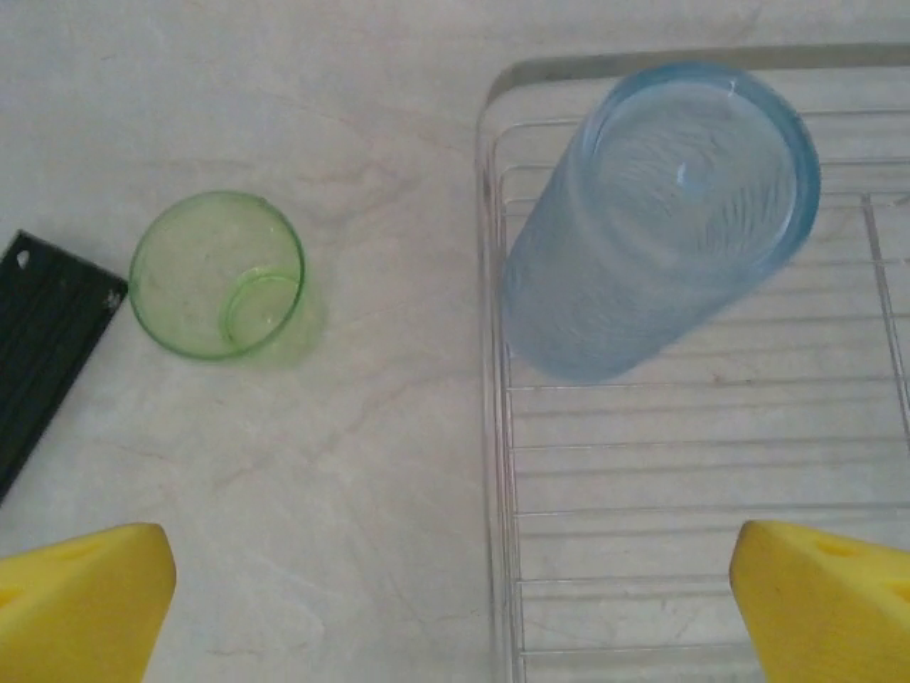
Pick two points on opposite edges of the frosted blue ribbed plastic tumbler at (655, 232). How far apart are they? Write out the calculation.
Real size ≈ 6.1 cm
Opposite edges: (567, 149), (729, 302)
Size in pixels = sqrt((729 - 567)^2 + (302 - 149)^2) = 223 px
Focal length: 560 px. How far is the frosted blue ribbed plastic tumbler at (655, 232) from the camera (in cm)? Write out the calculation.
Distance = focal length * real size / size in pixels = 560 * 6.1 / 223 = 15.3 cm
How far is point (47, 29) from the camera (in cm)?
34.4
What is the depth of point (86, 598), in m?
0.072
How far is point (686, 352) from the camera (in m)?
0.302
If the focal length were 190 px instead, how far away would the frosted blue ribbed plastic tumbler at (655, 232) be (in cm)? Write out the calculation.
Distance = focal length * real size / size in pixels = 190 * 6.1 / 223 = 5.2 cm
